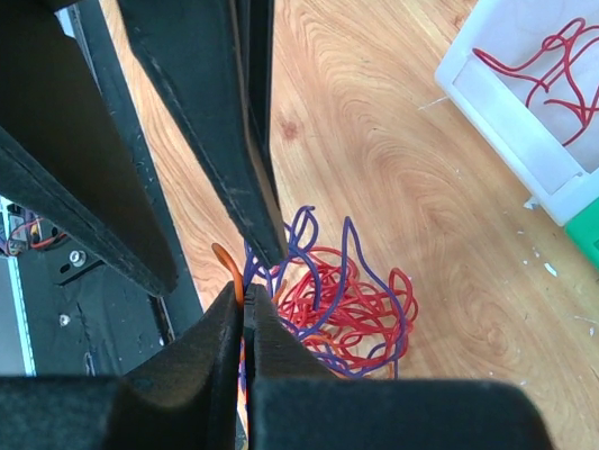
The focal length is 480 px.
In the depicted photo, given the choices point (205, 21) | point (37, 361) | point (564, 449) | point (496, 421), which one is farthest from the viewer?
point (37, 361)

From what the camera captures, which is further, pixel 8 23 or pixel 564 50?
pixel 564 50

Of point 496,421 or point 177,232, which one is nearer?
point 496,421

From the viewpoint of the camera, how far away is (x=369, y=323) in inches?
12.05

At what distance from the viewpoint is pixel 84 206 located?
0.09 metres

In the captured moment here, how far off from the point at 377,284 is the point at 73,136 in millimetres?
242

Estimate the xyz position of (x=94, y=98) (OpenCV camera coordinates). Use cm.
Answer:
(-5.0, -3.1, 11.5)

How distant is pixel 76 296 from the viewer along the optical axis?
38.4cm

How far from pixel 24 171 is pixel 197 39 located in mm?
40

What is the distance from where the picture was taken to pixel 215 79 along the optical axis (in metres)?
0.08

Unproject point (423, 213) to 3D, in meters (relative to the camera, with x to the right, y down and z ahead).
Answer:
(0.079, -0.008, 0.318)

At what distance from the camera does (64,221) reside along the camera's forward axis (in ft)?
0.31

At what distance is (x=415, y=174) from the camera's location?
1.073 ft

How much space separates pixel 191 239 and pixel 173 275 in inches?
9.88

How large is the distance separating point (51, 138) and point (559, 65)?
31.9 cm

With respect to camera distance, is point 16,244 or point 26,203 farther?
point 16,244

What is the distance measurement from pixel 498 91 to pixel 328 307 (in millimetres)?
161

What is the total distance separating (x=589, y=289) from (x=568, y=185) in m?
0.06

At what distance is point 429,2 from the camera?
363 millimetres

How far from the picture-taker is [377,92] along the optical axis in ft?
1.16

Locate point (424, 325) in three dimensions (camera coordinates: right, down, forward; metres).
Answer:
(0.075, 0.061, 0.297)

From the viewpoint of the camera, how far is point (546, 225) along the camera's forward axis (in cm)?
29.2

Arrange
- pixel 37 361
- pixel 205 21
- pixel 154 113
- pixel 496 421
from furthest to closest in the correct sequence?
pixel 154 113 → pixel 37 361 → pixel 205 21 → pixel 496 421
